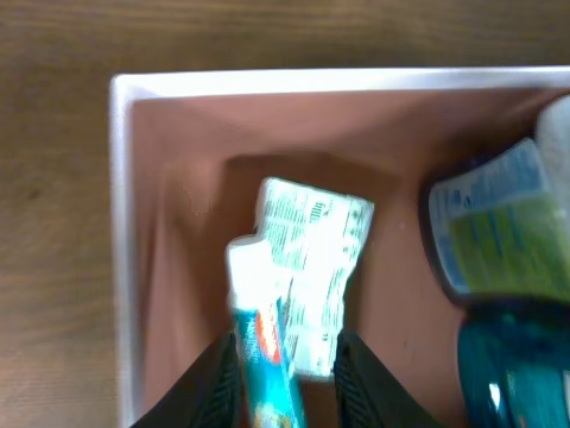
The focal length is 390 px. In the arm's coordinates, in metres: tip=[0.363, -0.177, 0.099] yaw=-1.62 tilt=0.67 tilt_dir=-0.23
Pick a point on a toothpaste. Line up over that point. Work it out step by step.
Toothpaste: pixel (274, 404)
Spot straight below the gripper: (272, 335)
Gap right in the image ≈ 0.001 m
Gap up in the image ≈ -0.022 m
Image right, in the arm's axes = (cos(yaw), sin(yaw)) = (cos(-1.62), sin(-1.62)) = (-0.049, -0.999)
Image up, in the arm's axes = (-sin(yaw), cos(yaw)) = (0.999, -0.049)
Move = gap right × image right + gap up × image up = 0.001 × (-0.049, -0.999) + (-0.022) × (0.999, -0.049) = (-0.022, 0.000) m
Target = tip + move = (0.363, -0.177) + (-0.022, 0.000) = (0.341, -0.177) m
Length of the move = √((-0.022)² + 0.000²) = 0.022 m
Lined up before moving (within 0.02 m)? 0.022 ≥ 0.02, so no
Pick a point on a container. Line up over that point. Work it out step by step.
Container: pixel (349, 131)
Spot straight below the gripper: (272, 335)
Gap right in the image ≈ 0.038 m
Gap up in the image ≈ 0.091 m
Image right, in the arm's axes = (cos(yaw), sin(yaw)) = (cos(-1.62), sin(-1.62)) = (-0.049, -0.999)
Image up, in the arm's axes = (-sin(yaw), cos(yaw)) = (0.999, -0.049)
Move = gap right × image right + gap up × image up = 0.038 × (-0.049, -0.999) + 0.091 × (0.999, -0.049) = (0.089, -0.042) m
Target = tip + move = (0.363, -0.177) + (0.089, -0.042) = (0.452, -0.219) m
Length of the move = √(0.089² + (-0.042)²) = 0.098 m
Lined up before moving (within 0.02 m)? 0.098 ≥ 0.02, so no
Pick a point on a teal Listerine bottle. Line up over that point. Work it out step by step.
Teal Listerine bottle: pixel (546, 378)
Spot straight below the gripper: (272, 335)
Gap right in the image ≈ 0.114 m
Gap up in the image ≈ -0.018 m
Image right, in the arm's axes = (cos(yaw), sin(yaw)) = (cos(-1.62), sin(-1.62)) = (-0.049, -0.999)
Image up, in the arm's axes = (-sin(yaw), cos(yaw)) = (0.999, -0.049)
Move = gap right × image right + gap up × image up = 0.114 × (-0.049, -0.999) + (-0.018) × (0.999, -0.049) = (-0.024, -0.113) m
Target = tip + move = (0.363, -0.177) + (-0.024, -0.113) = (0.339, -0.290) m
Length of the move = √((-0.024)² + (-0.113)²) = 0.116 m
Lined up before moving (within 0.02 m)? 0.116 ≥ 0.02, so no
